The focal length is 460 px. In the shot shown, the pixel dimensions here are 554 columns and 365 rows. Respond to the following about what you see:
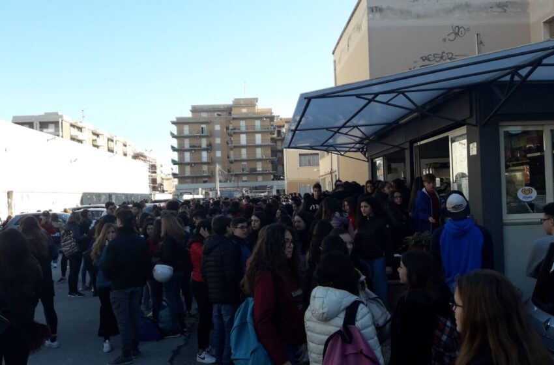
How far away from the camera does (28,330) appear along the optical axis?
14.9 feet

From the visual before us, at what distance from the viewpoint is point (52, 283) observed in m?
6.61

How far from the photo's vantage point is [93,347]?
6.68 m

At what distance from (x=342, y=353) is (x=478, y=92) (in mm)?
5788

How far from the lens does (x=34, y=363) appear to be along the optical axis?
607 centimetres

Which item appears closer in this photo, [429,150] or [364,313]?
[364,313]

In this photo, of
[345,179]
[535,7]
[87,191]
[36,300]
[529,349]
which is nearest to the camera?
[529,349]

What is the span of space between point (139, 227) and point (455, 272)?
7.04 metres

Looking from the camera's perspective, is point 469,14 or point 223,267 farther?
point 469,14

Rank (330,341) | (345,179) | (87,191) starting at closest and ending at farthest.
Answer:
(330,341) < (345,179) < (87,191)

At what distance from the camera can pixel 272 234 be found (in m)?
3.70

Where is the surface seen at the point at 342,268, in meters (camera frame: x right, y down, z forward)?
(0.43, 0.57, 3.00)

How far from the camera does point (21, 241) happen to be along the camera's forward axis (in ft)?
15.2

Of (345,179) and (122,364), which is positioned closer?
(122,364)

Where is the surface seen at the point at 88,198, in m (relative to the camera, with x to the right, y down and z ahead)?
(-18.98, 1.61, 45.78)

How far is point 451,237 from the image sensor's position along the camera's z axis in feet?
15.2

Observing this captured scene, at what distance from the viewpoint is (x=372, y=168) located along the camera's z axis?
1636 cm

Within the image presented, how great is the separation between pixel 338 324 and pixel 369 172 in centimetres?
1409

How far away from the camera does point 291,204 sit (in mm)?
12203

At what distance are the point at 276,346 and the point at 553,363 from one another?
1927 mm

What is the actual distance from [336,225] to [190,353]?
2.73 meters

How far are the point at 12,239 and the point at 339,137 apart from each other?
10.0 metres

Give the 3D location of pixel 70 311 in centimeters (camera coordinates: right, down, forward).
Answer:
(-404, 252, 891)
